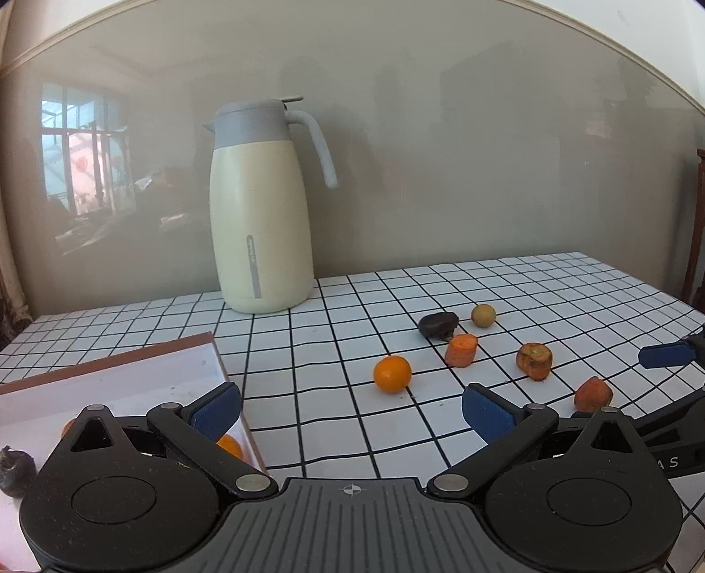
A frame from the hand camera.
Hey, which is nearer the camera, the point at (444, 377) or the glossy wall at (488, 150)?
the point at (444, 377)

Can you tell if the point at (219, 466) is closer to the camera than the jug at (260, 218)? (Y/N)
Y

Give the depth of the point at (588, 514) relative to the camera.
40 millimetres

The point at (280, 163) is how far from the camera?
385 millimetres

Of the point at (497, 231) and the point at (328, 410), which has the smaller depth?
the point at (328, 410)

Quick one: depth of the point at (510, 68)?
498 millimetres

